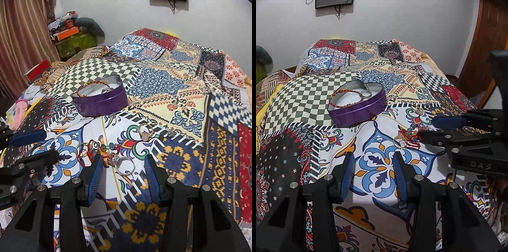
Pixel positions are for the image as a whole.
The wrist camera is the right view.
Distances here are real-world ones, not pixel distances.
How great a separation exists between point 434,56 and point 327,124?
1.94m

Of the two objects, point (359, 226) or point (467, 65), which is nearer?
point (359, 226)

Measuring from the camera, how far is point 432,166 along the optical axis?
12.4 cm

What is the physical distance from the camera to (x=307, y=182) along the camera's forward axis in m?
0.12

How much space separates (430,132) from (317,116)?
0.20 metres

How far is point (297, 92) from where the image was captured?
22.0cm

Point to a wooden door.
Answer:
(490, 48)

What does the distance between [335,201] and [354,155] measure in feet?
0.26

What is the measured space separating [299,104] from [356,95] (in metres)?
0.12

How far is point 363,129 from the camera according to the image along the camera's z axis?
6.81 inches

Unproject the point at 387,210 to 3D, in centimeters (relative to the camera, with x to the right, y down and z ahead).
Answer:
(0.7, 7.7, 9.0)

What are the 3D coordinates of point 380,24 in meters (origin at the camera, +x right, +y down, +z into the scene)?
(0.012, -1.178, 1.014)

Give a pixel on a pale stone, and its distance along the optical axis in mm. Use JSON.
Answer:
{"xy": [417, 110], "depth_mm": 205}

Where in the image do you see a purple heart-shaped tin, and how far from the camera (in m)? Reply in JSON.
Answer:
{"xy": [357, 112], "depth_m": 0.175}

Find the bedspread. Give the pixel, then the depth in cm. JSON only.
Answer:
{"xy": [300, 101], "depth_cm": 21.1}

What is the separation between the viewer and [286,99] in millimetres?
201

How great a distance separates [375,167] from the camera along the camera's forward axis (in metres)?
0.12

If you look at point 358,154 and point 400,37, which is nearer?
point 358,154

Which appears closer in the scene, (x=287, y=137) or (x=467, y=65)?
(x=287, y=137)

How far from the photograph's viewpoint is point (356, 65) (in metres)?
0.45

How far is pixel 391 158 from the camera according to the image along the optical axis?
134 mm
